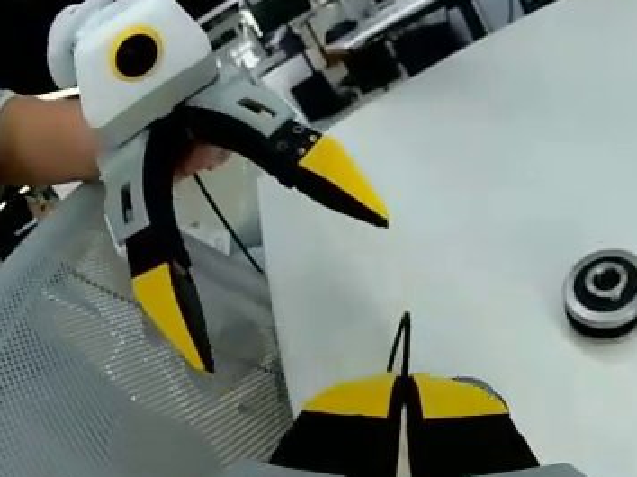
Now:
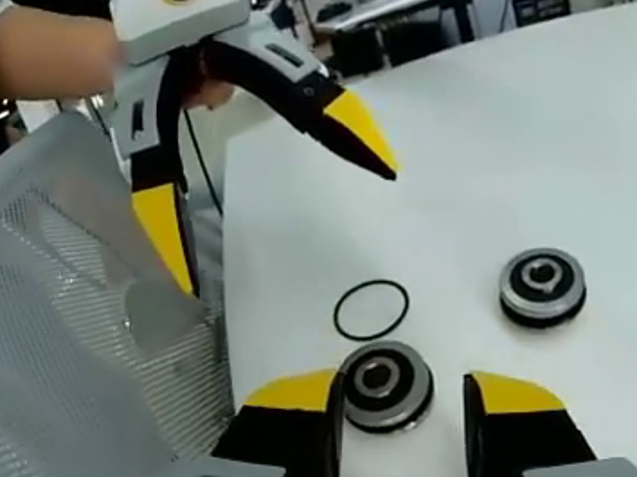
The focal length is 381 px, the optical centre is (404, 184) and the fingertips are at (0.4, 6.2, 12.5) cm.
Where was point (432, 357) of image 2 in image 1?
[501, 385]
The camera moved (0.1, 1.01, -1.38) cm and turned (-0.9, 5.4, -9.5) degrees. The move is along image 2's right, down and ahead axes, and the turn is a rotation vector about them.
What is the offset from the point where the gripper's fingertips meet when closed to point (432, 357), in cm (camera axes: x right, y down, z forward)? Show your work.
Same point in image 1: (501, 385)
Lens distortion: too large to triangulate
Depth ≈ 16.7 cm
Right of the camera ≈ 1.3 cm
Down from the camera ≈ 8.2 cm
Offset = (right, down, depth) - fingertips = (1.3, 8.2, 16.7) - (0.4, 6.2, 12.5) = (0.9, 2.0, 4.2) cm
Between the fingers? no
